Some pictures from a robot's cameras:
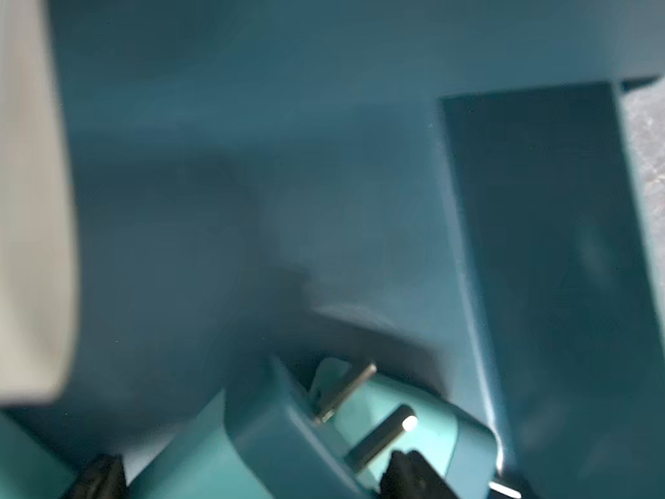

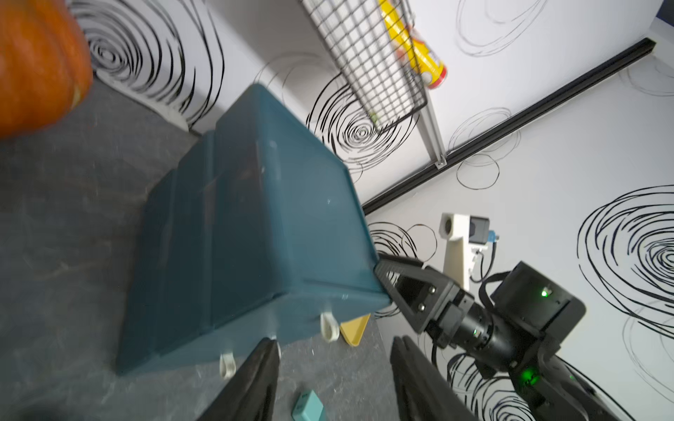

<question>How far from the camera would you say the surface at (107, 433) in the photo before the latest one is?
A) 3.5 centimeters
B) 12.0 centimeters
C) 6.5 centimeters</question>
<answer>B) 12.0 centimeters</answer>
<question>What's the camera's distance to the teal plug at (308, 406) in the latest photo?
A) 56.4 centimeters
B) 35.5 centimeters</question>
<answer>B) 35.5 centimeters</answer>
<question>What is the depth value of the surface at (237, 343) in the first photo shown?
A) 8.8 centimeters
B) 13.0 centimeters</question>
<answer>B) 13.0 centimeters</answer>
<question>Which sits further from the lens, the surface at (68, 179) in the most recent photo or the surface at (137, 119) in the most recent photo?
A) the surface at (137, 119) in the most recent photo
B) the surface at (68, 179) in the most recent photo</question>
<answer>A) the surface at (137, 119) in the most recent photo</answer>
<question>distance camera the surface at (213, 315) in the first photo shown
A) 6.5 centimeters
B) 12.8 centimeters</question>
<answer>B) 12.8 centimeters</answer>
